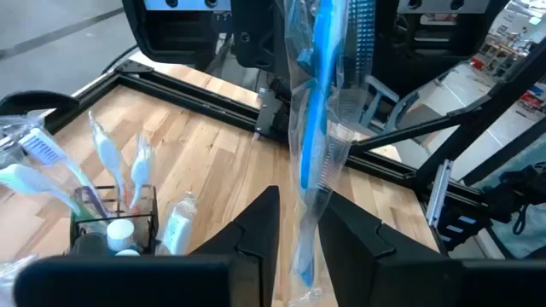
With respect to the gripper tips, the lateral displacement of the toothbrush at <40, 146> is 19.2 cm left.
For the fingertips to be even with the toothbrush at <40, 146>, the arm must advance 10.4 cm.
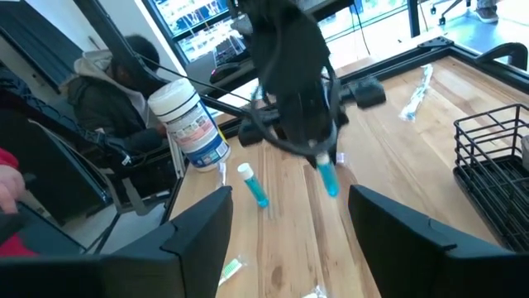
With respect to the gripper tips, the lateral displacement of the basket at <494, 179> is 28.5 cm right.
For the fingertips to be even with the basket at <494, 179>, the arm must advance 21.8 cm.
